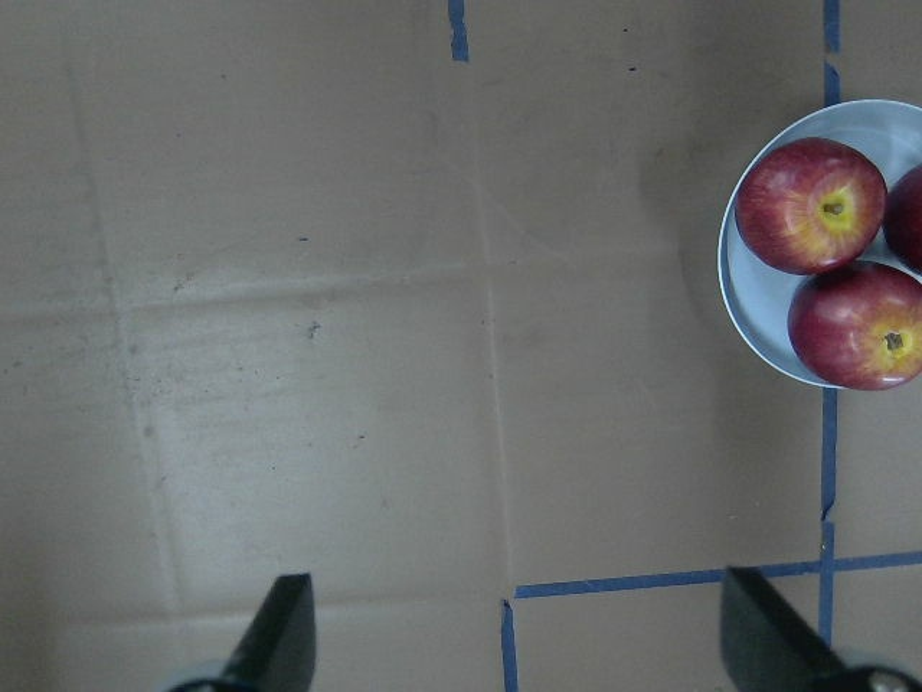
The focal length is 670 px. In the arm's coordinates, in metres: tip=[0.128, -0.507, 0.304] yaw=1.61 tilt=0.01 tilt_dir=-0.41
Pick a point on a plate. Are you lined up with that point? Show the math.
Plate: pixel (882, 129)
Going straight down, the gripper lands at: (484, 378)
Gap right in the image: about 0.258 m
Gap up in the image: about 0.157 m
Image right, in the arm's axes = (cos(yaw), sin(yaw)) = (cos(1.61), sin(1.61)) = (-0.039, 0.999)
Image up, in the arm's axes = (-sin(yaw), cos(yaw)) = (-0.999, -0.039)
Move = gap right * image right + gap up * image up = 0.258 * (-0.039, 0.999) + 0.157 * (-0.999, -0.039) = (-0.167, 0.252) m
Target = tip + move = (0.128, -0.507) + (-0.167, 0.252) = (-0.039, -0.255) m
Distance to move = sqrt((-0.167)^2 + 0.252^2) = 0.302 m
Lined up (within 0.02 m)? 0.302 >= 0.02, so no
